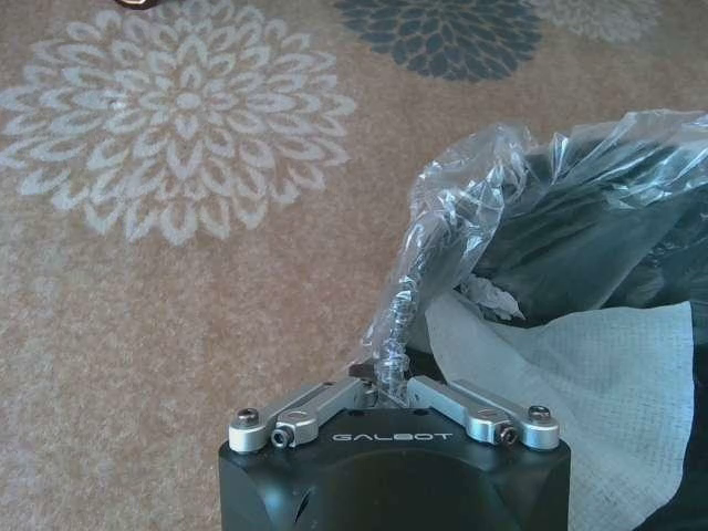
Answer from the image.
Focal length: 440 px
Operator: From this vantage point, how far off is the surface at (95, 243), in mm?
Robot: 477 millimeters
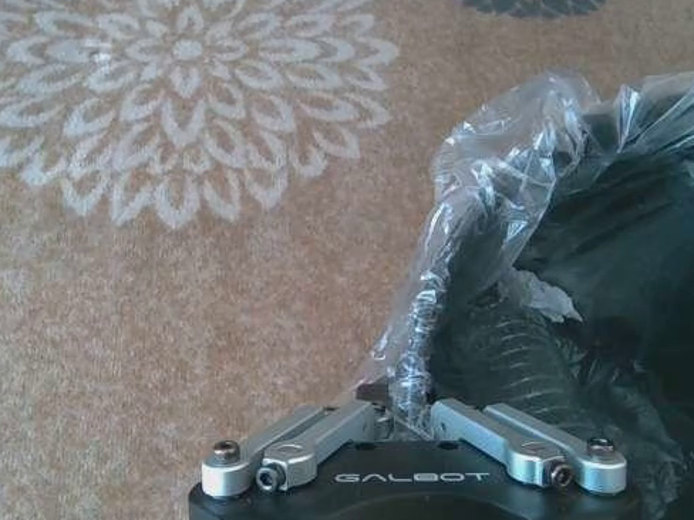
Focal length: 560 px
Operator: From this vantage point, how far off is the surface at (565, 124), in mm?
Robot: 182 millimeters
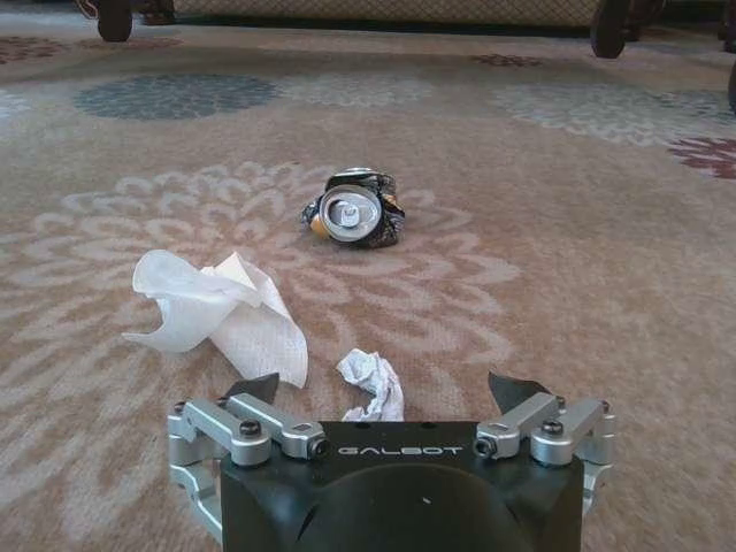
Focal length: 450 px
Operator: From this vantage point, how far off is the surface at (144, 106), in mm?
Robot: 768 millimeters
